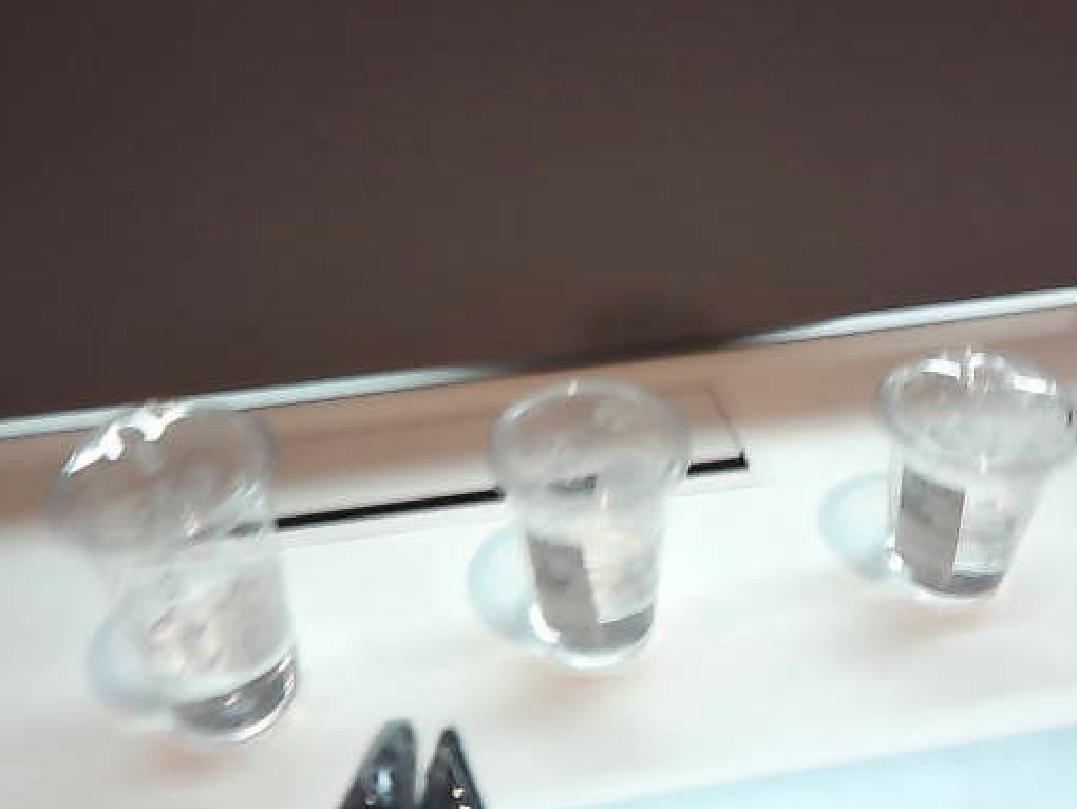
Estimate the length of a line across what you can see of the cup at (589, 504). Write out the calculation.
Actual size ≈ 14.9 cm
Edges: (589, 379), (589, 666)
Apparent size = 666 - 379 = 287 px
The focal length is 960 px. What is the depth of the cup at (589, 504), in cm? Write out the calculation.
Depth = focal length × actual size / apparent size = 960 × 14.9 / 287 = 49.8 cm
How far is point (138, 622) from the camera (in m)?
0.43
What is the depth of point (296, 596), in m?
0.56
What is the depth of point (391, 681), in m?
0.50
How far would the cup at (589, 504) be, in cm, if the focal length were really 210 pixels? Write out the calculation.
Depth = focal length × actual size / apparent size = 210 × 14.9 / 287 = 10.9 cm
